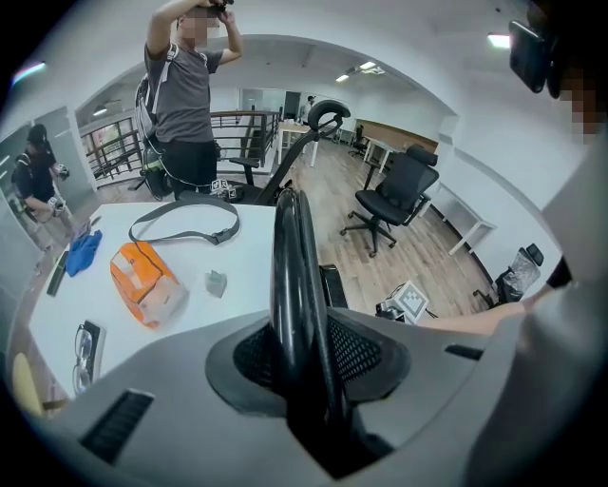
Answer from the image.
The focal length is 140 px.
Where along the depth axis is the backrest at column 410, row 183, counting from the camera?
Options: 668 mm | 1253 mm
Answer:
1253 mm
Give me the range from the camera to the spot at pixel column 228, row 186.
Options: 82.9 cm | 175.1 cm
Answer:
82.9 cm
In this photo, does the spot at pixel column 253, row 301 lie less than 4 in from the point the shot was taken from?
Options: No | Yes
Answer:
No
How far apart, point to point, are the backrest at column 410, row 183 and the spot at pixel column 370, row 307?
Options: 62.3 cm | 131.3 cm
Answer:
131.3 cm
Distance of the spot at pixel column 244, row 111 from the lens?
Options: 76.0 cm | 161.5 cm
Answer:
161.5 cm
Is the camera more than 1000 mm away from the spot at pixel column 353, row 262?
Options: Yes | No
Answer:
Yes
